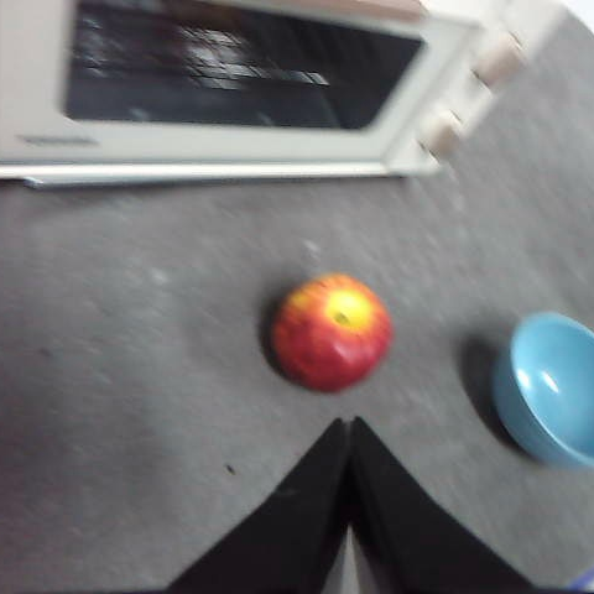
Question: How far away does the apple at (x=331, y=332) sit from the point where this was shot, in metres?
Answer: 0.350 m

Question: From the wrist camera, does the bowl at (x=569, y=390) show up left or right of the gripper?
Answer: right

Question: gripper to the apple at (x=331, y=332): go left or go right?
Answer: left

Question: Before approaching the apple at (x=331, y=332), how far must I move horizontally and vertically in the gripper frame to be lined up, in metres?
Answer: left: 0.013 m, then down: 0.072 m

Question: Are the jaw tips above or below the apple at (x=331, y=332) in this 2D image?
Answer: below

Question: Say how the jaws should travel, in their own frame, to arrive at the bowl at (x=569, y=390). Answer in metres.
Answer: right: 0.184 m, then down: 0.168 m, then forward: 0.312 m

